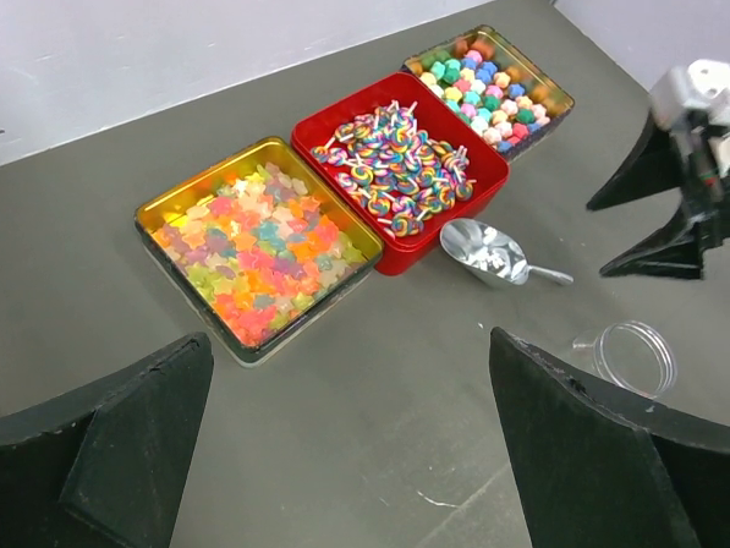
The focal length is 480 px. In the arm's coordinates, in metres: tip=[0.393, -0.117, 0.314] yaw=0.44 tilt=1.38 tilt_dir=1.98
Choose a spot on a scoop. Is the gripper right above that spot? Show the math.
Scoop: pixel (487, 250)
Going straight down, the gripper lands at: (291, 471)
Error right in the image: about 0.178 m
Error up in the image: about 0.202 m
Image right, in the arm's axes = (cos(yaw), sin(yaw)) = (cos(0.44), sin(0.44)) = (0.905, 0.426)
Image up, in the arm's axes = (-sin(yaw), cos(yaw)) = (-0.426, 0.905)
Move = error right * image right + error up * image up = 0.178 * (0.905, 0.426) + 0.202 * (-0.426, 0.905) = (0.075, 0.259) m
New position = tip + move = (0.393, -0.117) + (0.075, 0.259) = (0.468, 0.142) m
Distance to move = sqrt(0.075^2 + 0.259^2) = 0.270 m
Lined up (within 0.02 m)? 0.270 >= 0.02, so no
